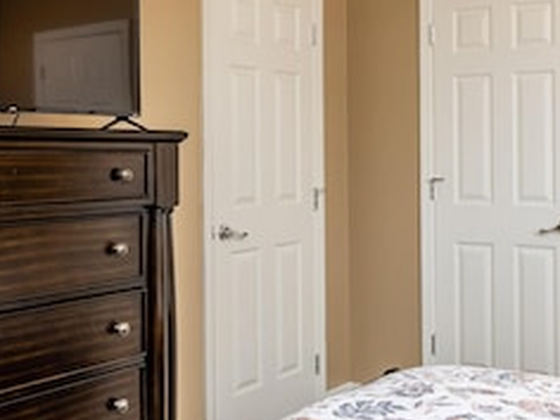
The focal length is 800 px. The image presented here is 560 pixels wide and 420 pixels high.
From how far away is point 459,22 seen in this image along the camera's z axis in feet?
12.7

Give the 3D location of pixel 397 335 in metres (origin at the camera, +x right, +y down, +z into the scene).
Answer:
(0.62, 0.65, 4.17)

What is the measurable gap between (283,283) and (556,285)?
1285 mm

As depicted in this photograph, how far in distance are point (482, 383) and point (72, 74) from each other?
1547mm

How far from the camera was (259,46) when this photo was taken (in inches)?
146

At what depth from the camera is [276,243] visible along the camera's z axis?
384 cm

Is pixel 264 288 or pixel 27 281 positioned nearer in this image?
pixel 27 281

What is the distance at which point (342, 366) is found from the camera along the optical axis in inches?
170

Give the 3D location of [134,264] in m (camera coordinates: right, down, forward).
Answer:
(-0.42, 0.16, 2.50)

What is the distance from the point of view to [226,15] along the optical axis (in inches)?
139

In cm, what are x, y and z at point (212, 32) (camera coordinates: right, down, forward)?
(-27, -76, 346)

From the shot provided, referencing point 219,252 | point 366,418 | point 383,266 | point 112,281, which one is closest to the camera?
point 366,418

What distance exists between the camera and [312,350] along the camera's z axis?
13.4ft

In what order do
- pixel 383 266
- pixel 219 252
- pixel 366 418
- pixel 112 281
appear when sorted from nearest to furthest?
1. pixel 366 418
2. pixel 112 281
3. pixel 219 252
4. pixel 383 266

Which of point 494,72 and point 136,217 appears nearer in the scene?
point 136,217

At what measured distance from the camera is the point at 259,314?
375cm

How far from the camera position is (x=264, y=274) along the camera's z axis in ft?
12.4

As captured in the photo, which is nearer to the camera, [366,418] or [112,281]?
[366,418]

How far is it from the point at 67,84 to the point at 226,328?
1.41 m

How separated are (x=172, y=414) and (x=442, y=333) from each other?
181 centimetres

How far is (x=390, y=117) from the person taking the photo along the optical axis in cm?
412

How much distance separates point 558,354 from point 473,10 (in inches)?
66.9

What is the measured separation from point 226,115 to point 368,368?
1.61 meters
